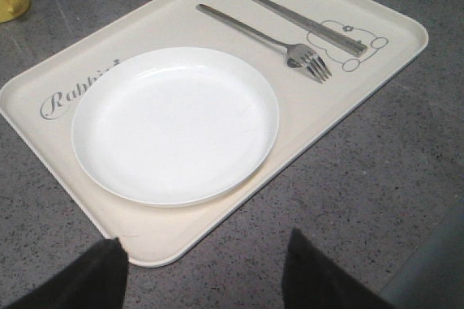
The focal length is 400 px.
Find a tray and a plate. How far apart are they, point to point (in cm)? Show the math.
Tray: pixel (37, 100), depth ≈ 40.3 cm
Plate: pixel (178, 123), depth ≈ 37.0 cm
Gap in the image plane ≈ 14.6 cm
Depth gap = 40.3 - 37.0 = 3.3 cm
Distance = √(gap in the image plane² + depth gap²) = √(14.6² + 3.3²) = 15.0 cm
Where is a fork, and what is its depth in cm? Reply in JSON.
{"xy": [300, 56], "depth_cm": 40.9}
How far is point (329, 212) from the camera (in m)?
0.311
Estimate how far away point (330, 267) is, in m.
0.097
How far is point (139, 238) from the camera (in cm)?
30.9
